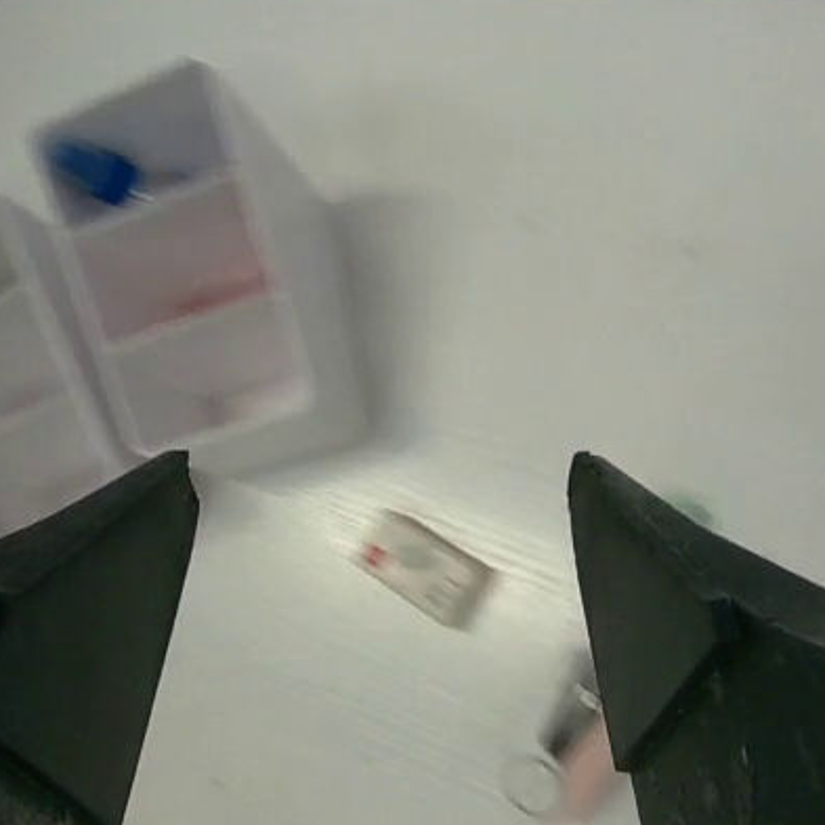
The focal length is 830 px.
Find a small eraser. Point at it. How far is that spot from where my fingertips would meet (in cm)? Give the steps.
Where the fingertips would meet: pixel (378, 473), depth ≈ 14.9 cm
Small eraser: pixel (418, 563), depth ≈ 37.3 cm
Forward = object depth - fingertip depth = 37.3 - 14.9 = 22.4 cm
Right of the fingertips ≈ 0.9 cm
Down from the fingertips ≈ 6.9 cm
Straight-line distance = sqrt(forward^2 + right^2 + down^2) = sqrt(22.4^2 + 0.9^2 + 6.9^2) = 23.5 cm
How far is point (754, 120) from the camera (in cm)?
39.5
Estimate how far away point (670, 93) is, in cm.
41.5
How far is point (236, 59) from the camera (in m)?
0.52
